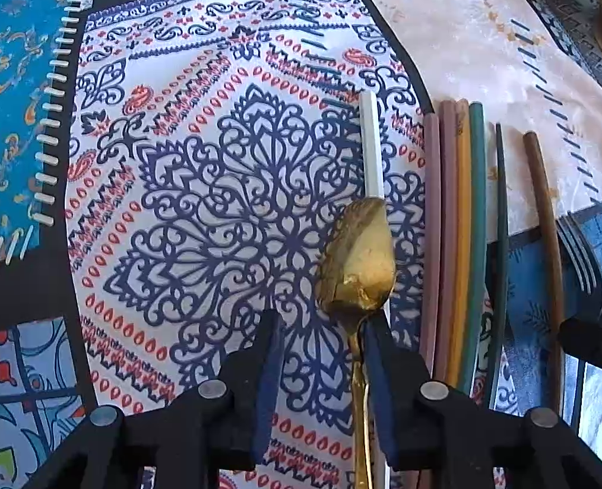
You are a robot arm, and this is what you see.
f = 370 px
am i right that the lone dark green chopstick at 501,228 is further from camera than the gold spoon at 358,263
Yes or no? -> yes
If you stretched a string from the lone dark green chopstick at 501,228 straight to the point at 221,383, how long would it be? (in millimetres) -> Roughly 135 mm.
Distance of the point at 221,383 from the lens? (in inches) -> About 3.1 in from the camera.
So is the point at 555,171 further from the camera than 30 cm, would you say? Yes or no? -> no
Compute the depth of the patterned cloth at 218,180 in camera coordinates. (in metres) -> 0.141 m.
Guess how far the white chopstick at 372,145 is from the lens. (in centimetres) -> The camera is 14.6 cm from the white chopstick at 372,145.
